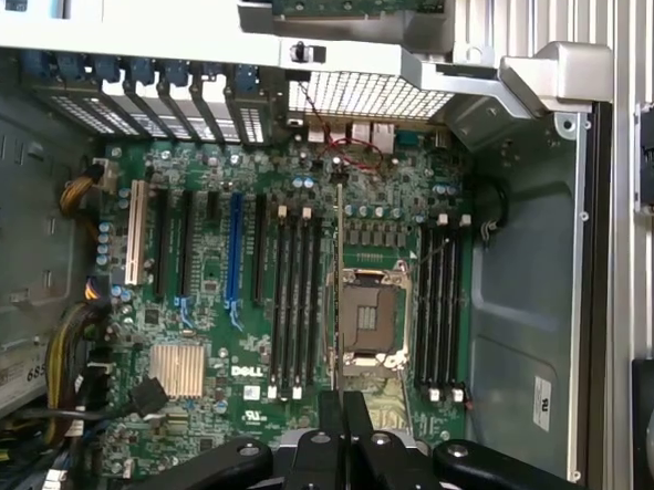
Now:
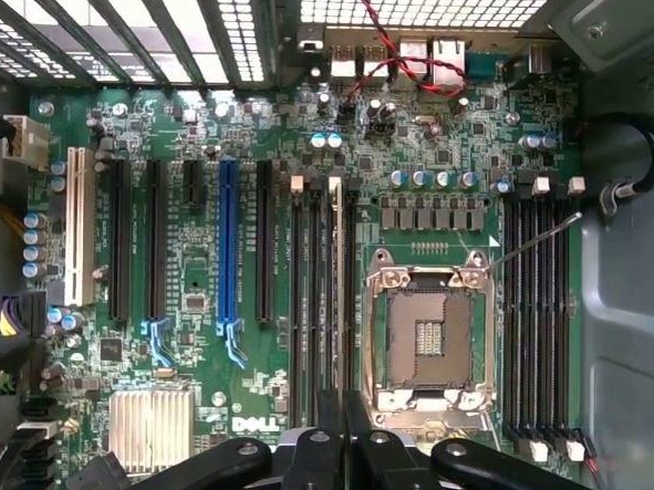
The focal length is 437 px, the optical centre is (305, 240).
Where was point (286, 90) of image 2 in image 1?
[278, 146]
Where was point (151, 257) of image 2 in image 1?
[182, 255]
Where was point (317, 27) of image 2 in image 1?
[299, 113]
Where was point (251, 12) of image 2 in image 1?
[259, 115]
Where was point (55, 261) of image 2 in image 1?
[117, 255]
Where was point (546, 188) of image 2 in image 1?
[445, 221]
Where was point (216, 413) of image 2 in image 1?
[220, 362]
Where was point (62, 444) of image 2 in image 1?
[115, 379]
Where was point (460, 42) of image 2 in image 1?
[391, 125]
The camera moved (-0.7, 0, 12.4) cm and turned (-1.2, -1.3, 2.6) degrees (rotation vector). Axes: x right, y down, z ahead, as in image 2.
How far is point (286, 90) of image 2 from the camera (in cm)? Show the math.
Same point in image 1: (278, 146)
Lens distortion: small
Corrected for the turn = (278, 146) rotated by (1.2, 1.3, -2.6) degrees = (283, 138)
Parallax in y = 138 − 90 = 48 px
Pixels from centre = 138 − 240 = -102 px
Depth = (focal length × move down − pixels from centre × move ahead) ÷ parallax = (437 × 0 − (-102) × 12.4) ÷ 48 = (0 − (-1264.8)) ÷ 48 = 1264.8 ÷ 48 = 26.3 cm
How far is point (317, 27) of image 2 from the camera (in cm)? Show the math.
Same point in image 1: (299, 113)
Lens distortion: small
Corrected for the turn = (299, 113) rotated by (1.2, 1.3, -2.6) degrees = (303, 103)
Parallax in y = 103 − 27 = 76 px
Pixels from centre = 103 − 240 = -137 px
Depth = (focal length × move down − pixels from centre × move ahead) ÷ parallax = (437 × 0 − (-137) × 12.4) ÷ 76 = (0 − (-1698.8)) ÷ 76 = 1698.8 ÷ 76 = 22.4 cm
